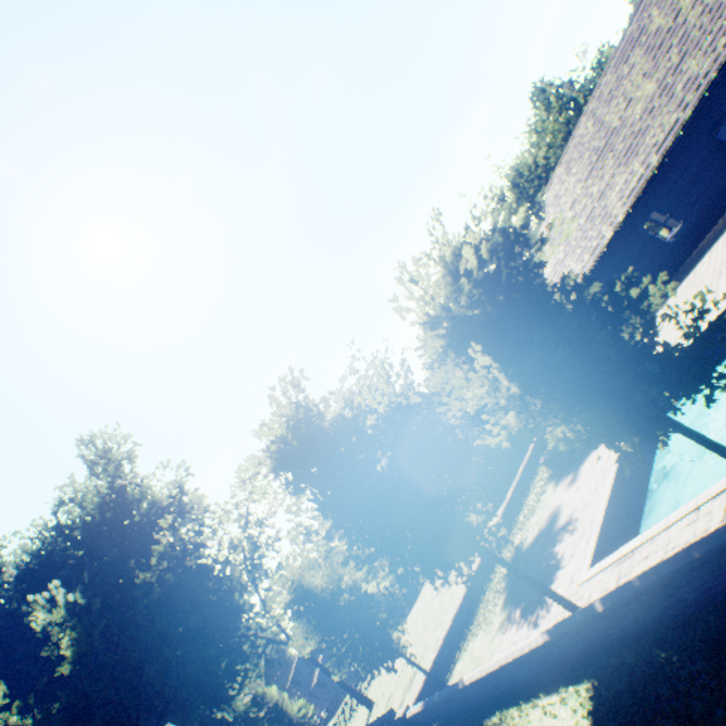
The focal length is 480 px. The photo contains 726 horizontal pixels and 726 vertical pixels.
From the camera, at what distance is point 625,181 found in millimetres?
22862

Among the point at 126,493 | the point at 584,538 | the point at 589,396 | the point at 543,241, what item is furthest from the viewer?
the point at 126,493

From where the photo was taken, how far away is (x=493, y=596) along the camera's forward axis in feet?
61.5

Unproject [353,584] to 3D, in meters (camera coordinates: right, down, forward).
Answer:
(-0.35, 8.39, 17.23)

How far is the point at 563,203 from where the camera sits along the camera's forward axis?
89.5ft

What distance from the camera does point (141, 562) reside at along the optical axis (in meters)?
35.1

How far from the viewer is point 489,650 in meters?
15.2

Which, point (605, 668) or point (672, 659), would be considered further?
point (605, 668)

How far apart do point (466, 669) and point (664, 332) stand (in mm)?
14752

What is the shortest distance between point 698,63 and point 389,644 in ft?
82.9

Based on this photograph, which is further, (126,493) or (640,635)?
(126,493)

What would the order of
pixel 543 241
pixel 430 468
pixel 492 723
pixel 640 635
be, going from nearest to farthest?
pixel 543 241
pixel 640 635
pixel 430 468
pixel 492 723

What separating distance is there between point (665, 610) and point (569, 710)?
307 cm

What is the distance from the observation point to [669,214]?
22.0 metres

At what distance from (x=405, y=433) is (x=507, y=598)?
10406 mm

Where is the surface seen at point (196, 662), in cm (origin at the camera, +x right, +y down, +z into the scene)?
(-1064, 1926, 2901)

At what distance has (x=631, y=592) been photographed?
7.44 metres

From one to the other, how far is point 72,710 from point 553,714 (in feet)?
86.4

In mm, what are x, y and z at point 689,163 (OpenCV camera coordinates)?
(13681, -8203, 20739)

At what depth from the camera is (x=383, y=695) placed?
3098 cm

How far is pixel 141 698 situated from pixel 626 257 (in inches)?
1361

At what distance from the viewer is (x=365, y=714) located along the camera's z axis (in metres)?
33.6

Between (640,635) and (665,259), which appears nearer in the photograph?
(640,635)
